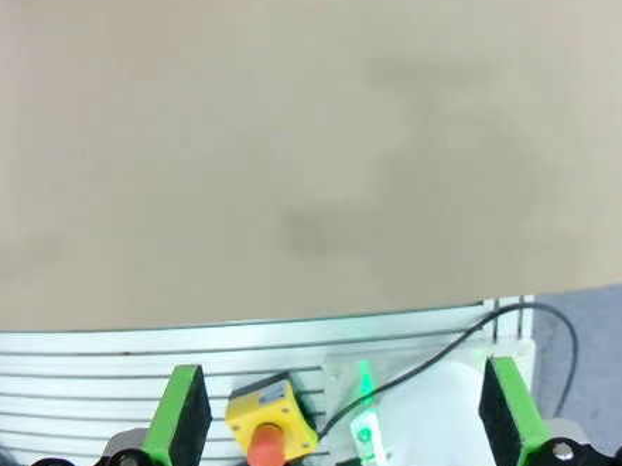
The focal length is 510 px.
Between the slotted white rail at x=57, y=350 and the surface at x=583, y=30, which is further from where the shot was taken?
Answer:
The farther one is the slotted white rail at x=57, y=350.
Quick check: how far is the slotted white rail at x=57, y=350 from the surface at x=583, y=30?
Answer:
They're about 622 mm apart.
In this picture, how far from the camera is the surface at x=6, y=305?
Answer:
380 mm from the camera.
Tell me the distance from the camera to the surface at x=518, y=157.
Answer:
Roughly 354 mm.
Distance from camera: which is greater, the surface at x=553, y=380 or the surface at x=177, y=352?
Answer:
The surface at x=553, y=380, by depth.
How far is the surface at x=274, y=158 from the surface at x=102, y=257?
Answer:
About 152 mm.
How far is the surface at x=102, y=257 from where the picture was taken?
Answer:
The surface at x=102, y=257 sits about 369 mm away.
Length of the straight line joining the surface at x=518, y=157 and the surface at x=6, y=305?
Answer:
~428 mm
